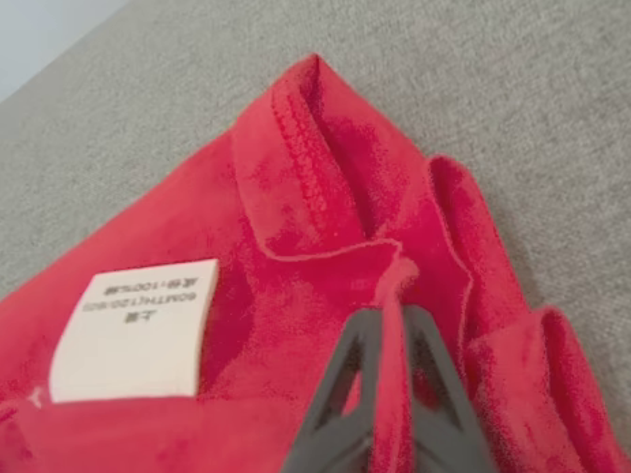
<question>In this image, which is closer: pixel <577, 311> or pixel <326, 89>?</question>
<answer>Pixel <577, 311></answer>
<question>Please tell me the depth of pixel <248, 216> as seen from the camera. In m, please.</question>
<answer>0.144 metres</answer>
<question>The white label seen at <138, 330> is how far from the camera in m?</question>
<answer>0.142 metres</answer>
